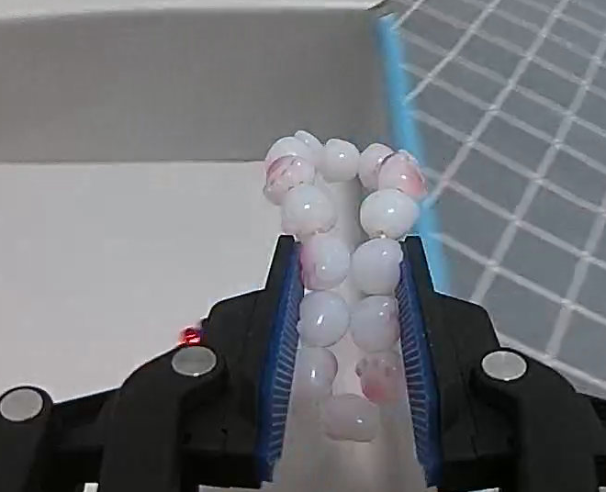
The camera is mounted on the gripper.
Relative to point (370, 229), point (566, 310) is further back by 7 inches.
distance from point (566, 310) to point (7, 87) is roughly 13 inches
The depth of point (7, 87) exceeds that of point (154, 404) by 8 inches.
